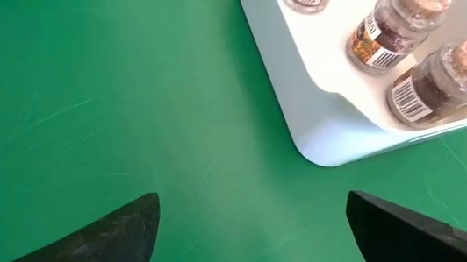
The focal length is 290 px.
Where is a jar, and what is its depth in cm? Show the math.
Pixel: (456, 75)
Endpoints: (430, 54), (460, 107)
Size in the image = sqrt((460 - 430)^2 + (107 - 54)^2) = 61 px
True size ≈ 3.7 cm
Distance from the camera = focal length * true size / size in the image = 290 * 3.7 / 61 = 17.6 cm
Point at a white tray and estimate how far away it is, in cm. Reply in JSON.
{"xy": [345, 128], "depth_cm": 13.8}
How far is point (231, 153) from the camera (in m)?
0.191
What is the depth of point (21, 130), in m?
0.180
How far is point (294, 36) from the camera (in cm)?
15.4
